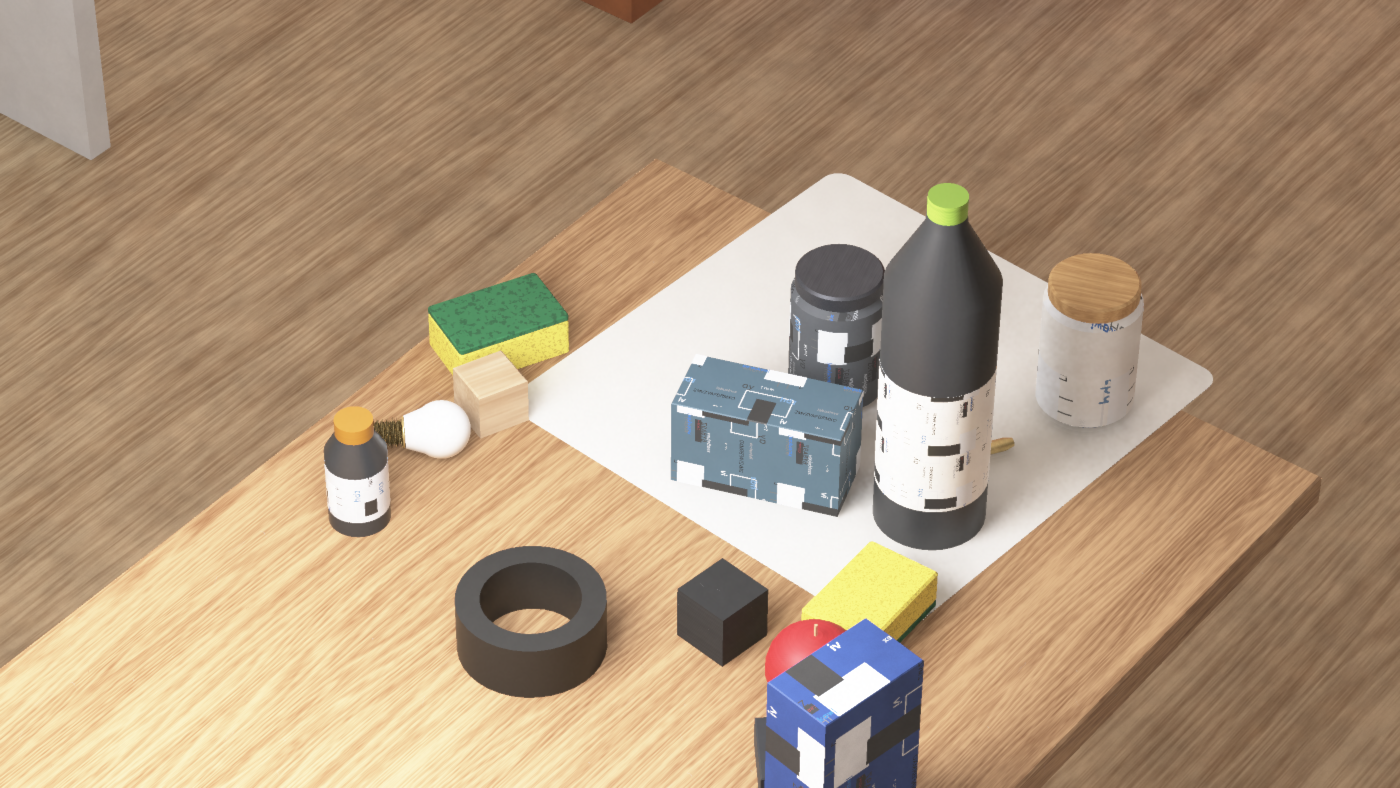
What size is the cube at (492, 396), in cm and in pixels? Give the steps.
Real size: about 5.9 cm
Endpoints: (478, 359), (505, 428)
Size in pixels = sqrt((505 - 478)^2 + (428 - 359)^2) = 74 px
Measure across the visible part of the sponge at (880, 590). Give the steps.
Real size: about 8.1 cm
Endpoints: (832, 579), (935, 603)
Size in pixels = sqrt((935 - 832)^2 + (603 - 579)^2) = 106 px
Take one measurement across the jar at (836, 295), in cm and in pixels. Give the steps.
Real size: about 10.9 cm
Endpoints: (832, 382), (839, 244)
Size in pixels = sqrt((839 - 832)^2 + (382 - 244)^2) = 138 px
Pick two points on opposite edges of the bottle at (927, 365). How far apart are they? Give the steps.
Real size: about 8.6 cm
Endpoints: (880, 363), (996, 369)
Size in pixels = sqrt((996 - 880)^2 + (369 - 363)^2) = 116 px
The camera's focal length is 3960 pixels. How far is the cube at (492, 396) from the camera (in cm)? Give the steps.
Distance = focal length * real size / size in pixels = 3960 * 5.9 / 74 = 315.7 cm
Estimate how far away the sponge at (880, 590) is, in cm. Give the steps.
Distance = focal length * real size / size in pixels = 3960 * 8.1 / 106 = 302.6 cm
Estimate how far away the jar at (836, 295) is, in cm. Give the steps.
Distance = focal length * real size / size in pixels = 3960 * 10.9 / 138 = 312.8 cm
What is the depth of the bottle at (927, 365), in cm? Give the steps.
Distance = focal length * real size / size in pixels = 3960 * 8.6 / 116 = 293.6 cm
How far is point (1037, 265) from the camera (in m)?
4.53
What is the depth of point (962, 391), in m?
2.94
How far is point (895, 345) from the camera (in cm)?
292.9
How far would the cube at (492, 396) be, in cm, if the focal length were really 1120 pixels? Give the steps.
Distance = focal length * real size / size in pixels = 1120 * 5.9 / 74 = 89.3 cm
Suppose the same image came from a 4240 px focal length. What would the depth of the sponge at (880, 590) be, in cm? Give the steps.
Distance = focal length * real size / size in pixels = 4240 * 8.1 / 106 = 324.0 cm
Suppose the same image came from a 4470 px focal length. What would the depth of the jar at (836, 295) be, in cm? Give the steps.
Distance = focal length * real size / size in pixels = 4470 * 10.9 / 138 = 353.1 cm
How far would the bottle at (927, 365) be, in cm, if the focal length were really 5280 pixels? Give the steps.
Distance = focal length * real size / size in pixels = 5280 * 8.6 / 116 = 391.4 cm
